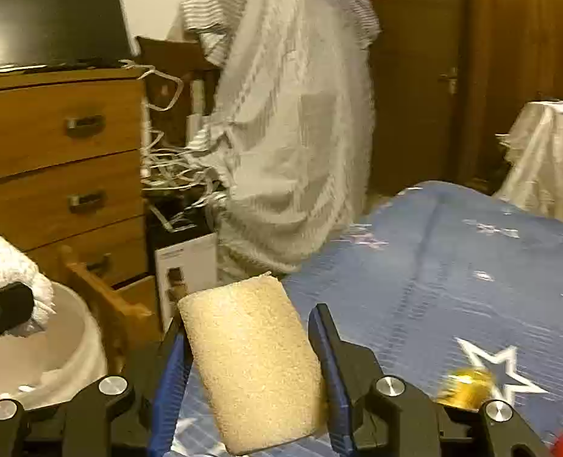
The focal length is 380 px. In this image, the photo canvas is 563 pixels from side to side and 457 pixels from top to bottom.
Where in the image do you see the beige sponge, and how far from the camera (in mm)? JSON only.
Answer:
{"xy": [255, 371], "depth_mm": 93}

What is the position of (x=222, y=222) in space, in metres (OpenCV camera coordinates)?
(-0.180, -0.018, 1.130)

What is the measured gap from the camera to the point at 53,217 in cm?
71.9

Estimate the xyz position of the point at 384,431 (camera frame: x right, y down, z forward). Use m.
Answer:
(0.023, 0.043, 0.070)

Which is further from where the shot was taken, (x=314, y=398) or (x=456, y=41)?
(x=456, y=41)

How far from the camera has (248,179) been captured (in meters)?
1.226

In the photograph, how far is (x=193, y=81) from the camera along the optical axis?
1.351m

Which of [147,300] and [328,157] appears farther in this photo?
[328,157]

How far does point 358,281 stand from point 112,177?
2.015ft

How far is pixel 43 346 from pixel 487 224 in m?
1.009

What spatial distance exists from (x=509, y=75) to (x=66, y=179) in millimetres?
1997

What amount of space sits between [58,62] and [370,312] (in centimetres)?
94.5

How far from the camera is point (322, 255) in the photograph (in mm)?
640

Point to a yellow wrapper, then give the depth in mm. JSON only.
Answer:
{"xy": [465, 384], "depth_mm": 335}

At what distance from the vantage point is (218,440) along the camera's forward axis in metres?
0.280

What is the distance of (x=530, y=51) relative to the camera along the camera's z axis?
1469mm

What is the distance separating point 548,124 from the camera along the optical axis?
1146 millimetres

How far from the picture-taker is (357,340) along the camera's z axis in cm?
44.9

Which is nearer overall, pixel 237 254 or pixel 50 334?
pixel 50 334
